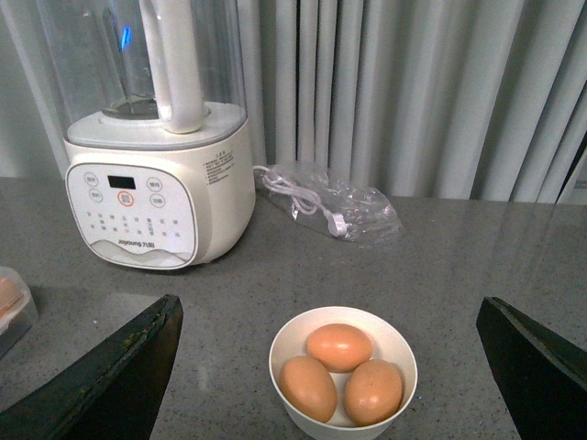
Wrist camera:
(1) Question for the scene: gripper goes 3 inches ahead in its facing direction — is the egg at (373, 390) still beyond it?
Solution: yes
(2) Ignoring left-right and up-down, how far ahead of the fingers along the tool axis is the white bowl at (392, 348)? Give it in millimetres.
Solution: 146 millimetres
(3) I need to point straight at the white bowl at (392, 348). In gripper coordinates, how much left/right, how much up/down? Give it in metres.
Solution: 0.077 metres right, then 0.184 metres down
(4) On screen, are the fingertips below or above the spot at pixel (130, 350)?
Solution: above
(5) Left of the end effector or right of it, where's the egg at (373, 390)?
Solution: right
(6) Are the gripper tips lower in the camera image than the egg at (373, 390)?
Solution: no
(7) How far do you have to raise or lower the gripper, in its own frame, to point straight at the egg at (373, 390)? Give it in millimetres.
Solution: 178 millimetres down
